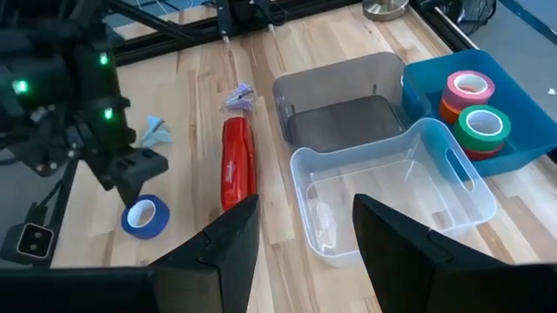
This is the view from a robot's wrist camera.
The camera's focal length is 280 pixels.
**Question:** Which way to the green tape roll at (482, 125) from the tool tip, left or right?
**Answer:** right

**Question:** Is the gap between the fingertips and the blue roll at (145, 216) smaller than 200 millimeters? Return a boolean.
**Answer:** false

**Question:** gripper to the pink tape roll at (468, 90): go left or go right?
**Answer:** right

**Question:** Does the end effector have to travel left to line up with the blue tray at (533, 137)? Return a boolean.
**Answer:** false

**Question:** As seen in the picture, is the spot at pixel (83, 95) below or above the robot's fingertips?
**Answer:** above

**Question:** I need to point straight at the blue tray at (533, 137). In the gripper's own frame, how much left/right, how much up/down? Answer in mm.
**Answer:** right 315 millimeters and down 50 millimeters

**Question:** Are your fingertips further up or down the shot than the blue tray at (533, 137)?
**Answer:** down

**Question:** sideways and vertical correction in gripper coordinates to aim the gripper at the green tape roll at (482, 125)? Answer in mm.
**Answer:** right 258 millimeters and down 38 millimeters

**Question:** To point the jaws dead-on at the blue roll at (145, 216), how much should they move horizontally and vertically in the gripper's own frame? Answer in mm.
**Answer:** left 218 millimeters and down 177 millimeters

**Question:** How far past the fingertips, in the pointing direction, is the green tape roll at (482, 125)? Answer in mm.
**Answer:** ~272 millimeters

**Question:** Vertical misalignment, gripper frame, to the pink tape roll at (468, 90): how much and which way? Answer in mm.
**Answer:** up 1 millimeter

